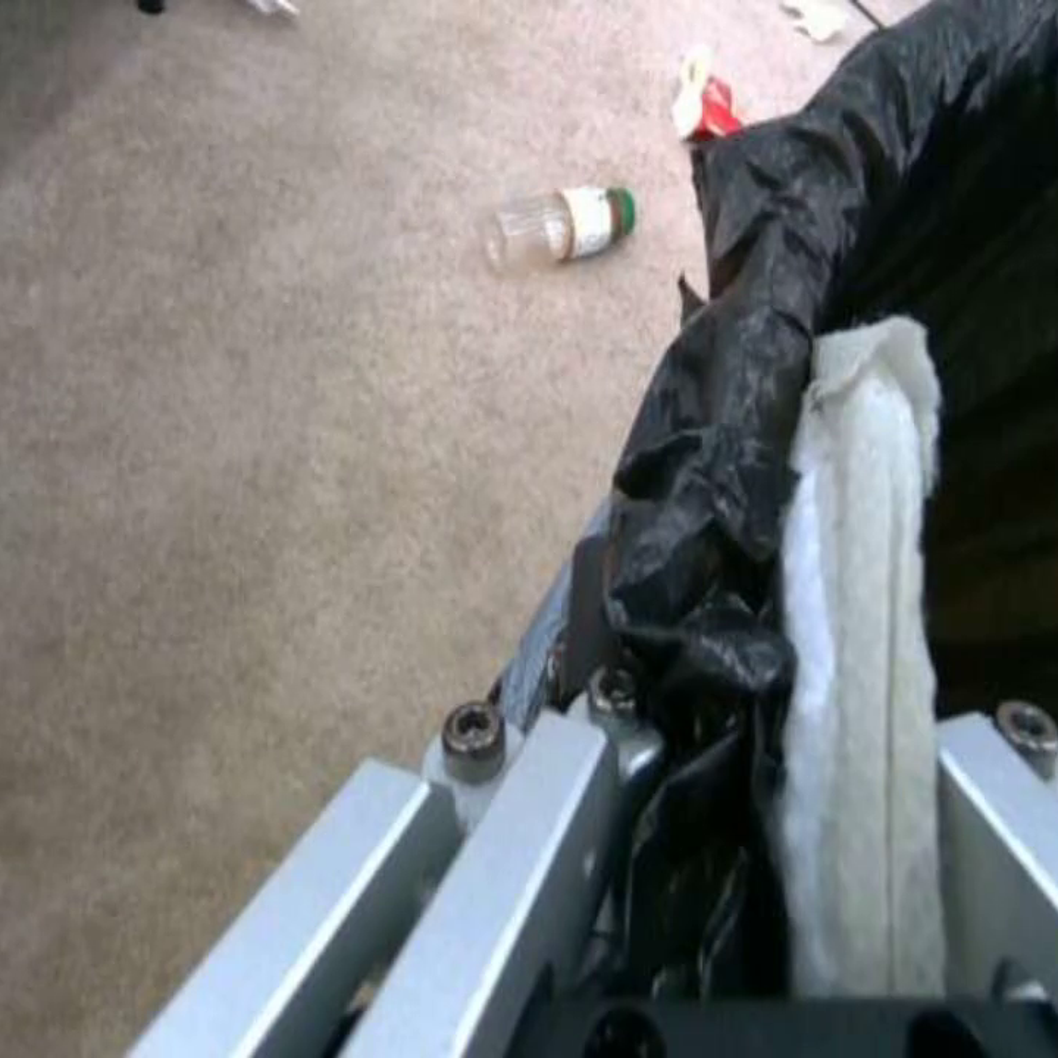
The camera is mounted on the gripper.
The depth of the green-capped bottle seen at (562, 225) is 73cm.
From one end to the other, the green-capped bottle seen at (562, 225) is roughly 16cm.
